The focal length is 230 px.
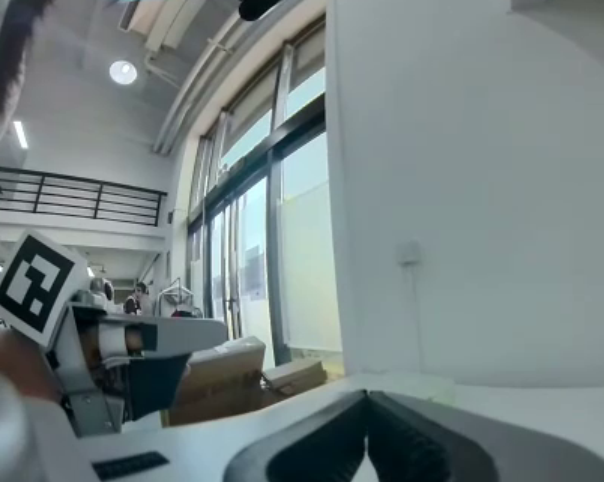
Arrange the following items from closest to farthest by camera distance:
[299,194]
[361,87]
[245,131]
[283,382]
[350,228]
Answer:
[283,382]
[350,228]
[361,87]
[299,194]
[245,131]

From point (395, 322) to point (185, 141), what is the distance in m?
5.461

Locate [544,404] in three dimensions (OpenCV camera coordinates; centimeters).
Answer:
(54.8, 38.1, 24.0)

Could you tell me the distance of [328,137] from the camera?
1290mm

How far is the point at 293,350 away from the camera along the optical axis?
174.8 cm

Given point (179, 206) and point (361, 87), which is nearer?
point (361, 87)

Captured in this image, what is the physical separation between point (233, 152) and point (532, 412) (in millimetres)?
4006

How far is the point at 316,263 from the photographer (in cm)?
167.8

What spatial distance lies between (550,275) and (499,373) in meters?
0.367

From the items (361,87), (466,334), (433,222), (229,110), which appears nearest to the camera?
(466,334)

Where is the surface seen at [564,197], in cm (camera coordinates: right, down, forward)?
(79.1, -18.4, 40.9)

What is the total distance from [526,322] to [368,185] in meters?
0.851

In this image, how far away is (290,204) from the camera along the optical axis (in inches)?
80.65

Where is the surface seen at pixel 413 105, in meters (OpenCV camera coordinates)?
(0.472, -0.650, 0.904)

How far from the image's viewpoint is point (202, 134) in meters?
4.886

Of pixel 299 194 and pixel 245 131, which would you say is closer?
pixel 299 194

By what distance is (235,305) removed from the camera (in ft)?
8.042

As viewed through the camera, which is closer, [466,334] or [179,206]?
[466,334]

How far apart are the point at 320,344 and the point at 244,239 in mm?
1467

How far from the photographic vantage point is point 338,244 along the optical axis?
1076 millimetres

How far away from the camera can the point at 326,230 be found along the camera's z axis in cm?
164.8

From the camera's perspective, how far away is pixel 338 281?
1033 millimetres

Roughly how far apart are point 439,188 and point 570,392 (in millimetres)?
809
